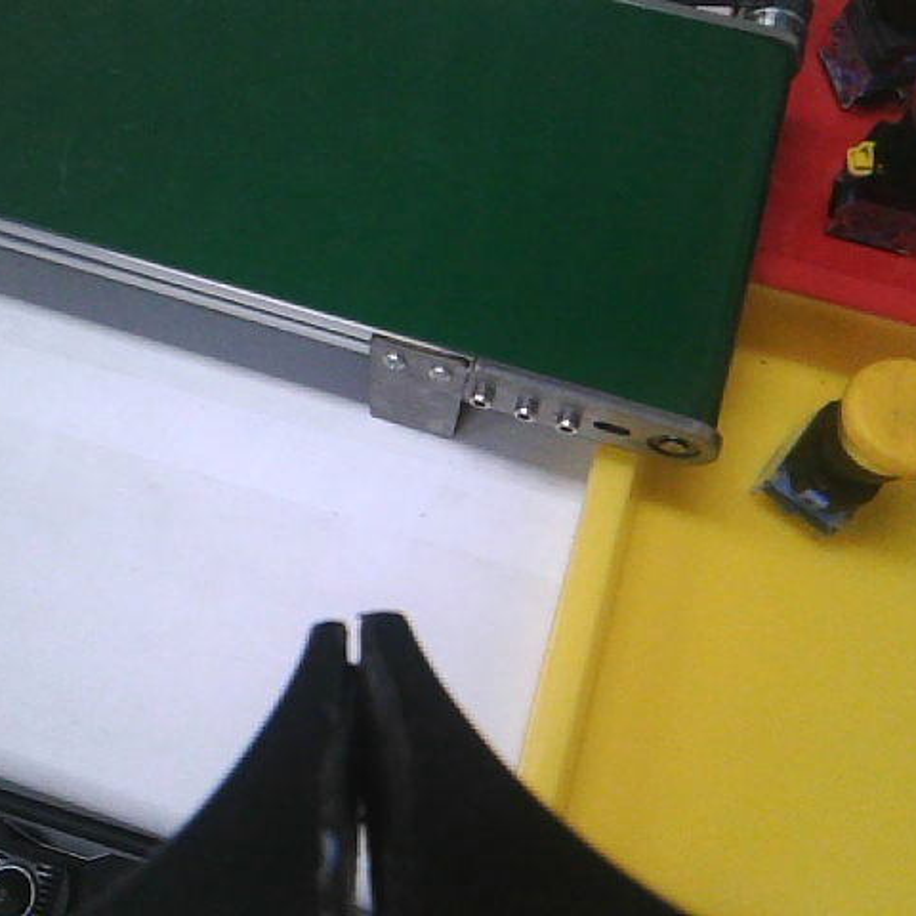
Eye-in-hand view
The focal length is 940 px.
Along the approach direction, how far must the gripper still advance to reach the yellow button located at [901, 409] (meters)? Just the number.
0.171
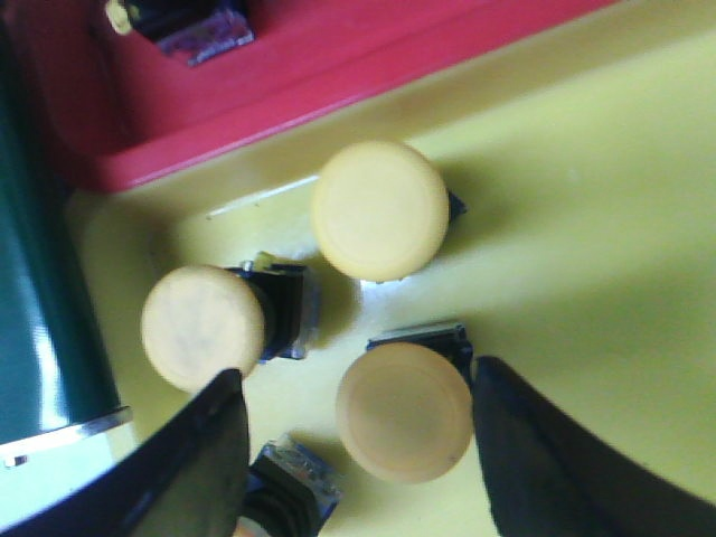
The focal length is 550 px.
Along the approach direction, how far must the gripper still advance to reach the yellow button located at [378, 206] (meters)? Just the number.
0.051
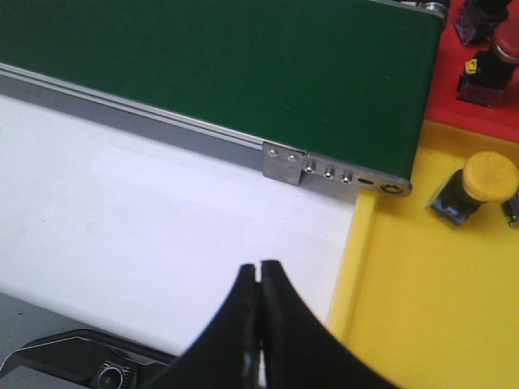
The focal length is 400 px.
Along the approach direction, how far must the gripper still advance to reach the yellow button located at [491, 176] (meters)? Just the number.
0.169
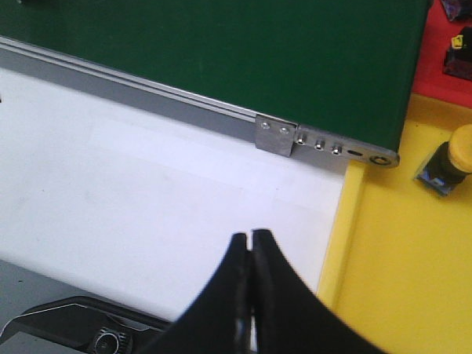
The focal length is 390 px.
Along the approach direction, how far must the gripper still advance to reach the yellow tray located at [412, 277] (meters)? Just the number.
0.171
